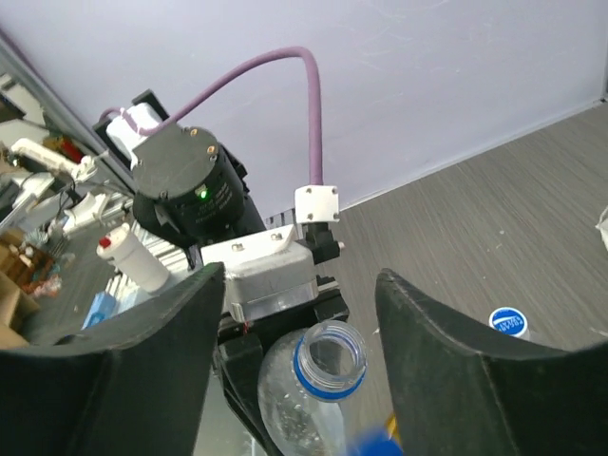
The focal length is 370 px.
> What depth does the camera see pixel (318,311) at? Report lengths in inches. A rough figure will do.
9 inches.
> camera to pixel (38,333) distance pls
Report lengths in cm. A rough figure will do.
238 centimetres.
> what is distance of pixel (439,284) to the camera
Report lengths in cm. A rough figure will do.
61 centimetres.
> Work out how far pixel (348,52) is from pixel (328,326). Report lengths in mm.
648 millimetres.
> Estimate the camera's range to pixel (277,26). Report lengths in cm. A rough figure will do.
65 centimetres.
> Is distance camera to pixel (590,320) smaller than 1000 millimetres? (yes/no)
Yes.
